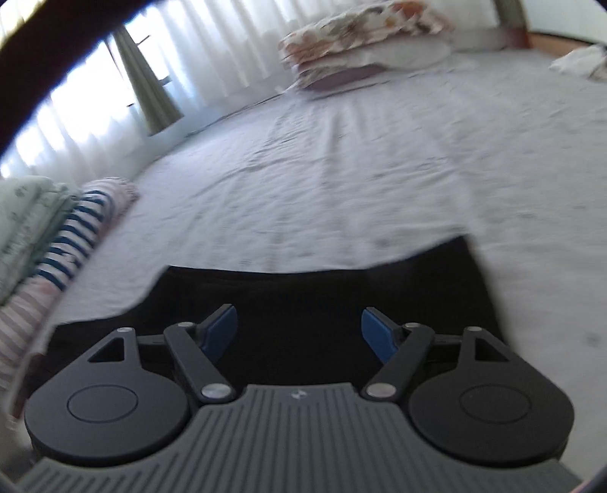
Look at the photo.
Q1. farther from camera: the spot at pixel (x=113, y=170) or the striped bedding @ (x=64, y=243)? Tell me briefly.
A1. Probably the spot at pixel (x=113, y=170).

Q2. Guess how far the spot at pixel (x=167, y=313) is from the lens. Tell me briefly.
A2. 29.2 cm.

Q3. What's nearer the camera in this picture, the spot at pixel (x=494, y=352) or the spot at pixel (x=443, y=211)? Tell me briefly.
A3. The spot at pixel (x=494, y=352) is closer to the camera.

